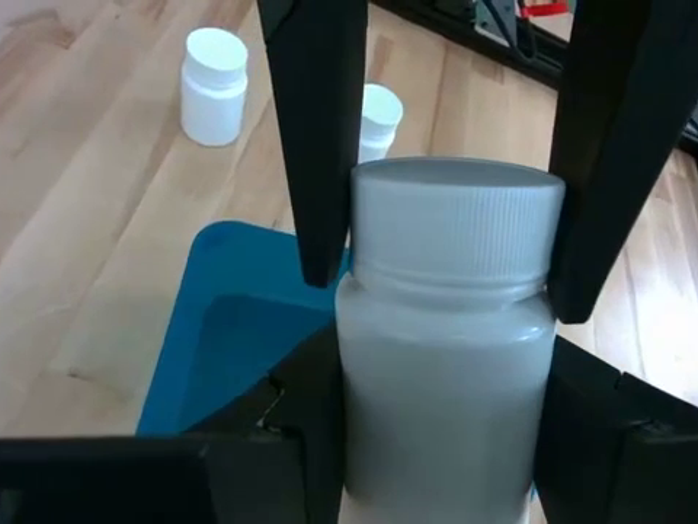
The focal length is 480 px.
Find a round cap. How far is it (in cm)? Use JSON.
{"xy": [457, 216], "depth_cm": 6.3}
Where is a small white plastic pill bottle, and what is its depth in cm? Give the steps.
Location: (214, 80)
Endpoints: (182, 87), (246, 87)
Size in pixels = 246 - 182 = 64 px
Actual size ~ 3.9 cm
Depth = focal length * actual size / size in pixels = 480 * 3.9 / 64 = 29.2 cm
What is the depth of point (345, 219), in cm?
7.5
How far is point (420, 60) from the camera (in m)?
0.47
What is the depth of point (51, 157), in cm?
29.0
